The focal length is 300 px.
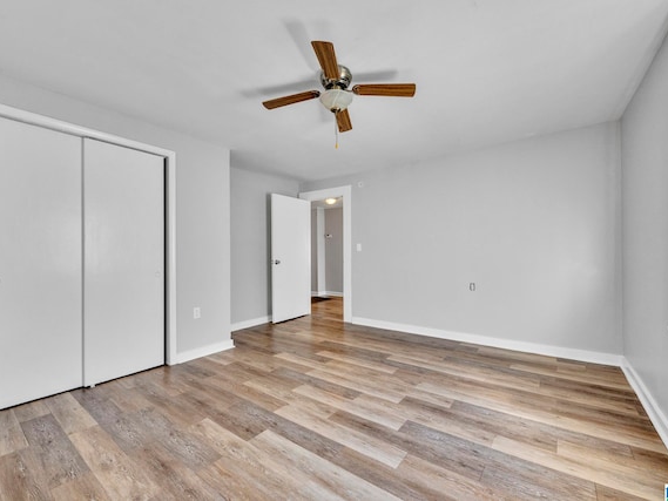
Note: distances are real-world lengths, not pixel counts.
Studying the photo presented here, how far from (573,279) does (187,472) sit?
3634 mm

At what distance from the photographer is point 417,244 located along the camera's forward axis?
13.4 feet

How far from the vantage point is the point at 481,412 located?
6.80ft

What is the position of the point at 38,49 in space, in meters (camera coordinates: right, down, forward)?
(-1.79, -1.22, 1.81)

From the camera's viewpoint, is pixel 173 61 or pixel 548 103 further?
pixel 548 103

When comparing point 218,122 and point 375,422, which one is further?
point 218,122

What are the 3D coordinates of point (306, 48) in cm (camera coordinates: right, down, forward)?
(-16, -120, 178)

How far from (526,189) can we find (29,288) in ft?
15.1

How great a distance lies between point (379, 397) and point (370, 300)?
226 centimetres

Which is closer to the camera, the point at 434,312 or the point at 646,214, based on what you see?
the point at 646,214

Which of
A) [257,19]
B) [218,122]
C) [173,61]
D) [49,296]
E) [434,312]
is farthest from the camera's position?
[434,312]

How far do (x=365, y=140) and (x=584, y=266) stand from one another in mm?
2571

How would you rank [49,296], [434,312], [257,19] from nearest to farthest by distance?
[257,19]
[49,296]
[434,312]

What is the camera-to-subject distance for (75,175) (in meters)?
2.42

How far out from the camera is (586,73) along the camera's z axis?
2.08 meters

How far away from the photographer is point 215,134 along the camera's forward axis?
3.10m

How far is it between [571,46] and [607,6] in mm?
296

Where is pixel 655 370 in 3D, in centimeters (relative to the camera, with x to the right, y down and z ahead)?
(209, 78, 195)

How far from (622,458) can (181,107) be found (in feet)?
12.4

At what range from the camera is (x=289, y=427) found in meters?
1.90

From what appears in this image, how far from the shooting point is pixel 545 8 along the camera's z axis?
4.96 feet

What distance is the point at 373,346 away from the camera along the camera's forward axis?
3540 mm

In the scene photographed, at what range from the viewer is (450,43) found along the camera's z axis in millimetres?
1764
